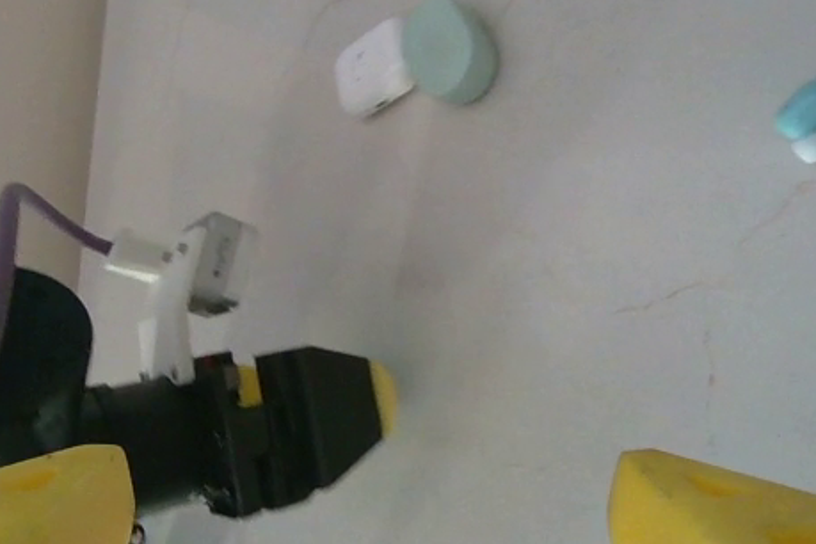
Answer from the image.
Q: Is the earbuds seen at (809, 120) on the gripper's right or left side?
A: Going by the photo, right.
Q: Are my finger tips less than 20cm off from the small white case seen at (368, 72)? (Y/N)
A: N
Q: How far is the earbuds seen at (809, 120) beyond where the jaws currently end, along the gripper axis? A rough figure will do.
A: That'd be 6in.
